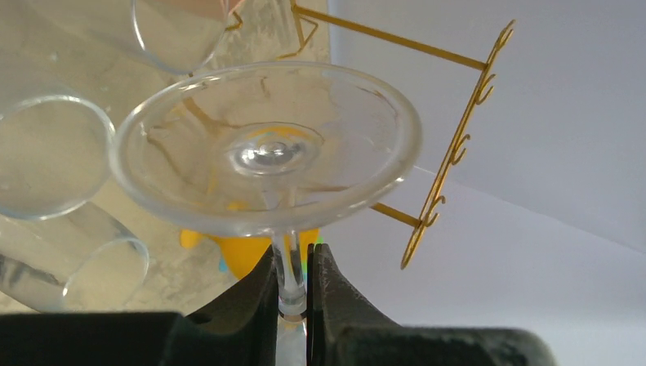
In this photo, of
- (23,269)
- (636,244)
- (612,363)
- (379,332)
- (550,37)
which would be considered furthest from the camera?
(636,244)

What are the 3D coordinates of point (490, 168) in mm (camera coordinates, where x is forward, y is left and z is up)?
(930, -445, 38)

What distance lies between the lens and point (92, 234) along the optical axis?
0.651ft

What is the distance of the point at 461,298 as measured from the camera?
88.9 cm

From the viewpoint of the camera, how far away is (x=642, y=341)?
0.817m

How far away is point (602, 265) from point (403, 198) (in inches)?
21.32

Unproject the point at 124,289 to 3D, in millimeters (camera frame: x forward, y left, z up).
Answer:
(227, 131, -70)

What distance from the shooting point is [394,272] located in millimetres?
932

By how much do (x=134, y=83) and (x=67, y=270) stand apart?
259 millimetres

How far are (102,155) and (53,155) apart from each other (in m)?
0.020

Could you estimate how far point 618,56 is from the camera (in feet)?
1.831

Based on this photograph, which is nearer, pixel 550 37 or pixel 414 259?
pixel 550 37

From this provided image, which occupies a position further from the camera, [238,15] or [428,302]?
[428,302]

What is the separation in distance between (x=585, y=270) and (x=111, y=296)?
3.543ft

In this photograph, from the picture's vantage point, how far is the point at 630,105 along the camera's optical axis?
612 mm

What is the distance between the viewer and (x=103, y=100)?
35.3 centimetres

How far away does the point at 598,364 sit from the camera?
0.798 meters

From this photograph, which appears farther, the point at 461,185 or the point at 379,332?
the point at 461,185

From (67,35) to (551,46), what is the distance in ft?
2.235

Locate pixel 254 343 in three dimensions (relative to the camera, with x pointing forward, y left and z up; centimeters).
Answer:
(6.8, 1.4, -3.2)

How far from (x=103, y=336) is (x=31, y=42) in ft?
1.145

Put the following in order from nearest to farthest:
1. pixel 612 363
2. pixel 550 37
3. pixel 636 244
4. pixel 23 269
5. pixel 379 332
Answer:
pixel 379 332 < pixel 23 269 < pixel 550 37 < pixel 612 363 < pixel 636 244

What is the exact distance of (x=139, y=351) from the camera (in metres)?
0.032
